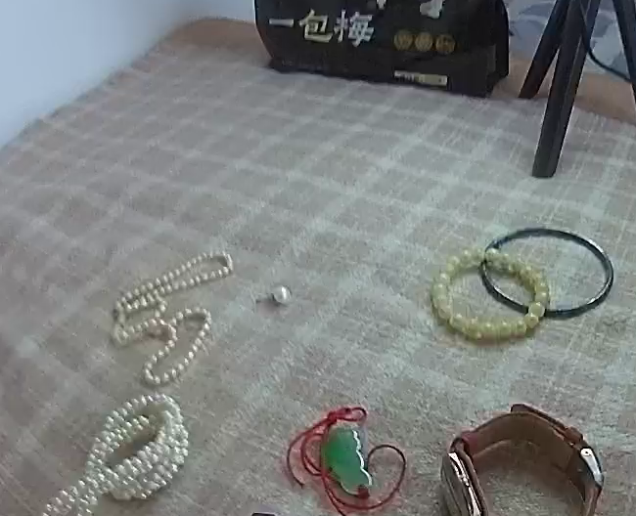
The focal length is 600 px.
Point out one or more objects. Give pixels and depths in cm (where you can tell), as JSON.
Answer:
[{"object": "black tripod", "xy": [582, 48], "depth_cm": 37.3}, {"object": "brown-strapped watch", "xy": [523, 488], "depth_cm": 20.8}, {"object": "yellow bead bracelet", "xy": [489, 297]}, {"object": "black printed bag", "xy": [386, 9], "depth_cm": 50.2}, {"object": "black bangle", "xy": [553, 282]}]

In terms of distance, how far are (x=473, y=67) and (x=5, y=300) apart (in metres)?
0.40

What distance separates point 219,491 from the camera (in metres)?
0.23

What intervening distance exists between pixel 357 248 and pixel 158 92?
0.35m

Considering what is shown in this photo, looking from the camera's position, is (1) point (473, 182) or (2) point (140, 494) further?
(1) point (473, 182)

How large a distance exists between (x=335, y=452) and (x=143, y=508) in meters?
0.09

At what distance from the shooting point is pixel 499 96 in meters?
0.50

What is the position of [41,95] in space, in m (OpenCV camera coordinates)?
(-0.307, -0.180, 0.587)

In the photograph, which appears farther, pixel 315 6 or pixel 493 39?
pixel 315 6

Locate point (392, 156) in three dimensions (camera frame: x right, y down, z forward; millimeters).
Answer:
(50, -71, 420)

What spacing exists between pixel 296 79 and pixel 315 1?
0.08m

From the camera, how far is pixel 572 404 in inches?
9.21

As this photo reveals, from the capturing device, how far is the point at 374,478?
0.22m

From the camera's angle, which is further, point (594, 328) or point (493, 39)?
point (493, 39)

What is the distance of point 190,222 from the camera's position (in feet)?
1.26

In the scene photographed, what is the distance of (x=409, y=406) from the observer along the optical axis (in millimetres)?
247

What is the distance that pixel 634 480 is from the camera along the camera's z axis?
0.653 feet

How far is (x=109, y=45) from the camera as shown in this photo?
64.0cm
